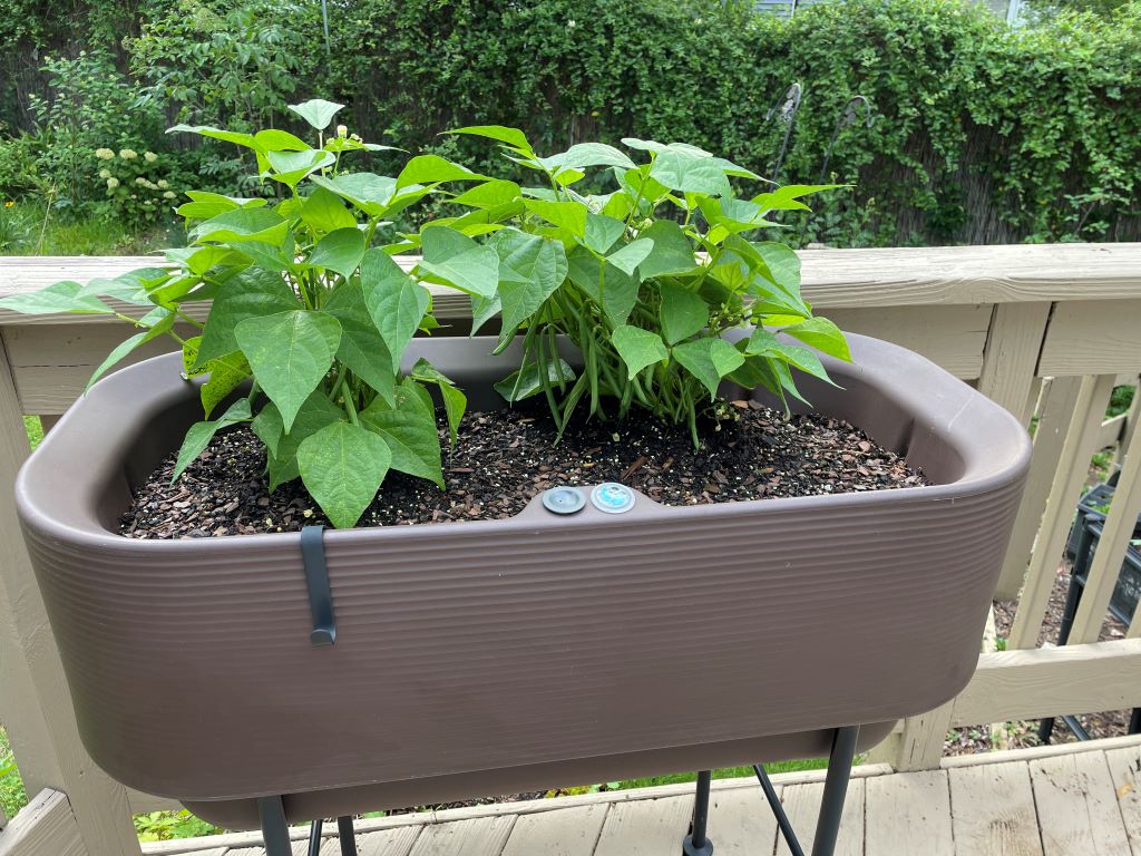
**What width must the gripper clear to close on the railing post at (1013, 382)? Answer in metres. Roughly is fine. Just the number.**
0.07

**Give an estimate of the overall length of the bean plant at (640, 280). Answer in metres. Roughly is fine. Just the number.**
0.43

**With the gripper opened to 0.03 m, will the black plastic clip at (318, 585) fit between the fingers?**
yes

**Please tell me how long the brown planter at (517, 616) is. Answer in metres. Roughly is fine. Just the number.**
0.84

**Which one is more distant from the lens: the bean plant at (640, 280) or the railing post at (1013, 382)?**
railing post

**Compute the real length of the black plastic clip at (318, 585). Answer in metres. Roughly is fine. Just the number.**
0.10

